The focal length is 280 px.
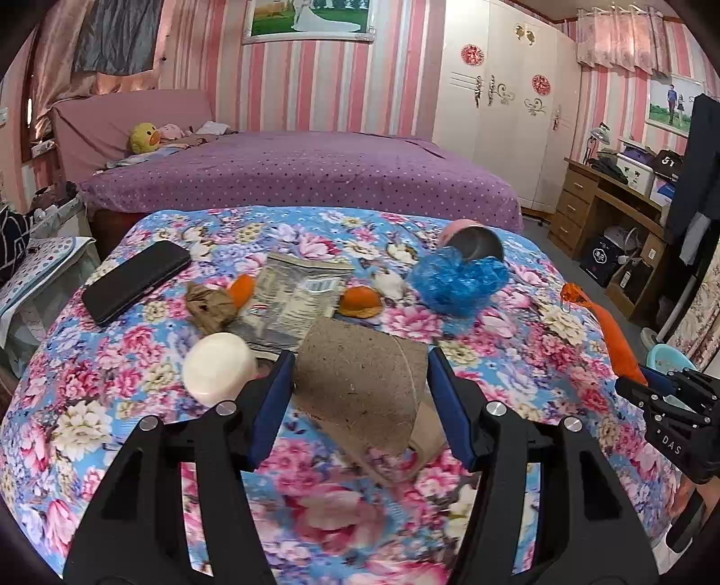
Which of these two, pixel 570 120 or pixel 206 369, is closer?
pixel 206 369

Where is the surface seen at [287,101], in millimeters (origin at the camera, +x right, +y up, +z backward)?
(-734, 1871, -2307)

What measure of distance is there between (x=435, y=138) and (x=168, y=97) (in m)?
2.333

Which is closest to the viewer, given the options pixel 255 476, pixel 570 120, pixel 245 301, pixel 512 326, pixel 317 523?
pixel 317 523

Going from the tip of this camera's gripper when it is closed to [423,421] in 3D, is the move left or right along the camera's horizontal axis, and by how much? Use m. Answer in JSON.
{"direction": "right", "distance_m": 0.045}

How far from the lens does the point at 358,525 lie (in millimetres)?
112

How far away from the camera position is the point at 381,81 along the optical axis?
7.330 ft

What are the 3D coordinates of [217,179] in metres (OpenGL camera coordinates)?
(-0.518, 0.389, -0.868)

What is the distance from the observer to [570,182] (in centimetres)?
165.2

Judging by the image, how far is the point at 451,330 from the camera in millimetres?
255

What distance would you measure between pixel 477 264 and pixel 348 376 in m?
0.196

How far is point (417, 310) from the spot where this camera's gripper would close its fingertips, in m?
0.160

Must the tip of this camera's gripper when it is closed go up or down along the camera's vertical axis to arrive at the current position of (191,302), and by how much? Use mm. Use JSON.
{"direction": "up", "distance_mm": 22}

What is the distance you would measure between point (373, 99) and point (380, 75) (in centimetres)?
27.6

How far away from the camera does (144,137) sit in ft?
3.845

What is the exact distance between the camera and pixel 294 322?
230 millimetres

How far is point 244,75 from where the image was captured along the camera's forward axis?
2067mm

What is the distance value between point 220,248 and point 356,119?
2.702m

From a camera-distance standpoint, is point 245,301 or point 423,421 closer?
point 423,421

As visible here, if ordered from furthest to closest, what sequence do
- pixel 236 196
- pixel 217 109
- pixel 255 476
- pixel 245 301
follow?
pixel 217 109, pixel 236 196, pixel 245 301, pixel 255 476

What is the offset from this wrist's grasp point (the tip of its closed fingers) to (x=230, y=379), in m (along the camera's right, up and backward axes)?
(-0.088, -0.029, -0.039)

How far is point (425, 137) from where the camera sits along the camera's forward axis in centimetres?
223.6

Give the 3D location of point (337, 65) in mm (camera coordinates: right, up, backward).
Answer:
(-218, 2185, -2116)

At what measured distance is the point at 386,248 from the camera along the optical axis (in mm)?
368

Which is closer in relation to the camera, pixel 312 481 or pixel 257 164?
pixel 312 481

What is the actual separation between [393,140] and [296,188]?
1340 millimetres

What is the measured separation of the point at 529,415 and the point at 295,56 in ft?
10.224
